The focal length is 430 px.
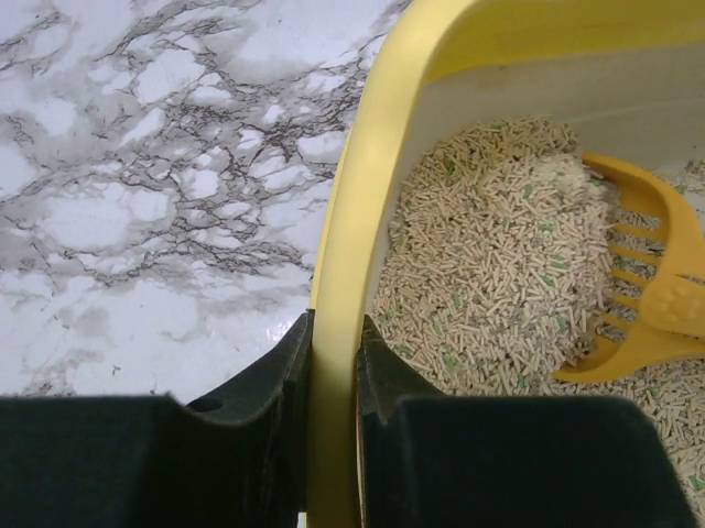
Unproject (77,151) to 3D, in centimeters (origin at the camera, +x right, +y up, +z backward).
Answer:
(-21.6, 9.2, -33.2)

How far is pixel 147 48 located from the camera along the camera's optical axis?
335mm

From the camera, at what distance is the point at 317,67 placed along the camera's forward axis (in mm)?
298

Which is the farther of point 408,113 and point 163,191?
point 163,191

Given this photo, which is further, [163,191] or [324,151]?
[163,191]

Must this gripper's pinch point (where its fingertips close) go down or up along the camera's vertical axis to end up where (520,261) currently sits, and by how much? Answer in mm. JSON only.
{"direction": "up", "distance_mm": 23}

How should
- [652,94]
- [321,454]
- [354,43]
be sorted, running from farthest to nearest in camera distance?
[354,43]
[652,94]
[321,454]

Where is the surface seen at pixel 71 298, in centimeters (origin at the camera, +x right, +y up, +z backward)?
(-20.7, -2.1, -31.1)

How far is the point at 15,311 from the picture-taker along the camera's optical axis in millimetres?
320

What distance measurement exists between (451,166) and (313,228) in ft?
0.32

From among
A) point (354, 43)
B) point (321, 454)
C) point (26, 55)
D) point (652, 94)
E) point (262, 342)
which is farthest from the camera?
point (26, 55)

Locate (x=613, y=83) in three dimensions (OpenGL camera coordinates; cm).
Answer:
(12.5, 9.0, -20.7)

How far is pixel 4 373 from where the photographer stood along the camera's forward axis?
0.31 meters

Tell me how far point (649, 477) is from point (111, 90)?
0.40m

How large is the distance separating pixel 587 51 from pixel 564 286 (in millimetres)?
112

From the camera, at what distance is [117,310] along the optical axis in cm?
30.1

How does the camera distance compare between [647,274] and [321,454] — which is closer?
[321,454]

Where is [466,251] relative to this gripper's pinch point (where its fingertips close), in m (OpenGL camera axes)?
(0.066, 0.028, -0.082)

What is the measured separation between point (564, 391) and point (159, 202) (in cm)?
28.6

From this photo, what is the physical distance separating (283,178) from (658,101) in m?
0.21

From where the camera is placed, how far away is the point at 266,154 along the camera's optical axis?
0.969 feet

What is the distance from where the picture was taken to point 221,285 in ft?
0.94

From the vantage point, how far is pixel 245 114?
0.30 meters

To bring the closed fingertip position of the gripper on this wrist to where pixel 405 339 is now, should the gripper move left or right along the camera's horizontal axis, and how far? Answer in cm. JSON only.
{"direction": "right", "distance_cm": 3.2}

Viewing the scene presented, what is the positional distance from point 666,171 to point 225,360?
28.2cm

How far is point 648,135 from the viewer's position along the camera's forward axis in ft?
0.75

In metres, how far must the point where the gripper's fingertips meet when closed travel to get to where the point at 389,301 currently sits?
0.08
